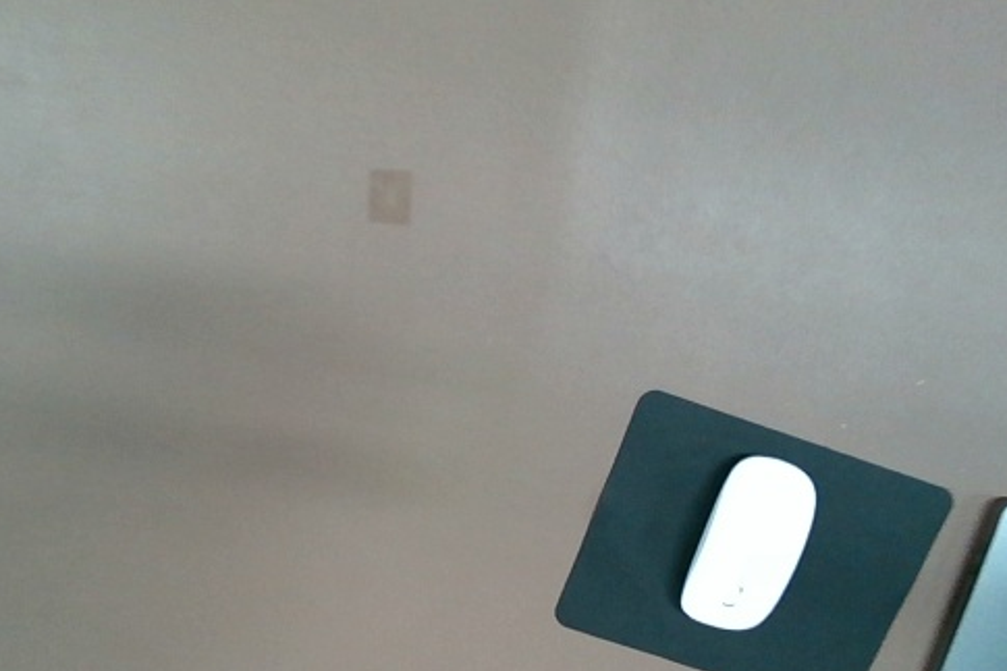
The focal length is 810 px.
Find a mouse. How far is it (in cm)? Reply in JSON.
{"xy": [756, 532], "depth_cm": 47.2}
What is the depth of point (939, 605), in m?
0.506
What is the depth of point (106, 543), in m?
0.515
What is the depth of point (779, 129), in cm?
44.3
